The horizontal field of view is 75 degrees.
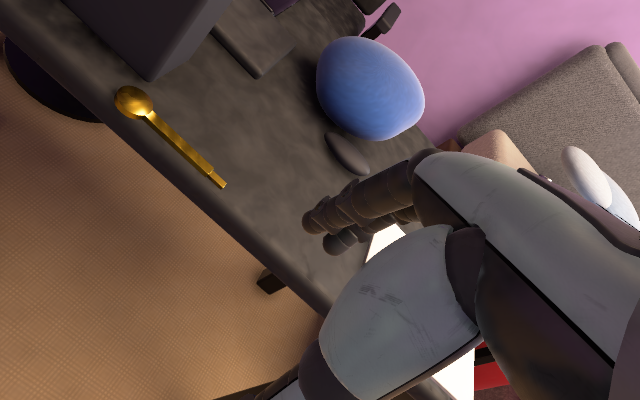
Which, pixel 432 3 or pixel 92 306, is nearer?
pixel 92 306

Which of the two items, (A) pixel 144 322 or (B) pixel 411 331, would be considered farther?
(A) pixel 144 322

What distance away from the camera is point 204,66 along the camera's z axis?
557 mm

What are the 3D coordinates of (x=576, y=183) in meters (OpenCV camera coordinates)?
(1.078, -0.069, 1.753)

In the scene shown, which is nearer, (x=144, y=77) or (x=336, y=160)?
(x=144, y=77)

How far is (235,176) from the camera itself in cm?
50.4

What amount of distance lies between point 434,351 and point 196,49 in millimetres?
569

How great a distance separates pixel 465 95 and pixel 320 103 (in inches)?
83.33

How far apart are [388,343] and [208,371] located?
4.001 ft

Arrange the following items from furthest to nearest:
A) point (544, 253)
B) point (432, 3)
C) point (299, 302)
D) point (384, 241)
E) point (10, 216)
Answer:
point (432, 3), point (299, 302), point (10, 216), point (384, 241), point (544, 253)

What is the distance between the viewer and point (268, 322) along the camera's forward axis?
4.510ft

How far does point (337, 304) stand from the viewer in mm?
88

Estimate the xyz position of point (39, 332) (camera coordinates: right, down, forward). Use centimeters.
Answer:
(-63.3, 29.9, 94.0)

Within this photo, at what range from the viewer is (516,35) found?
2.281 m

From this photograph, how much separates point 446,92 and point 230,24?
220.8 centimetres

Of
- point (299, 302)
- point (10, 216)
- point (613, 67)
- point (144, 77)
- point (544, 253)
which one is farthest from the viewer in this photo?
point (613, 67)

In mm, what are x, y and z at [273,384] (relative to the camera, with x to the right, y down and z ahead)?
(-11, 44, 100)

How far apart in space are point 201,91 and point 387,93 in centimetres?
29.3

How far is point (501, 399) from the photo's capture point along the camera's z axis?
3.681 feet

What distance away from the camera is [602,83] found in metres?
2.115

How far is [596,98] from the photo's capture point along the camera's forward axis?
7.097 feet

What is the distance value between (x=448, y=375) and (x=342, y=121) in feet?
1.358

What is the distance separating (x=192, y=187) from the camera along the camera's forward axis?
468 millimetres
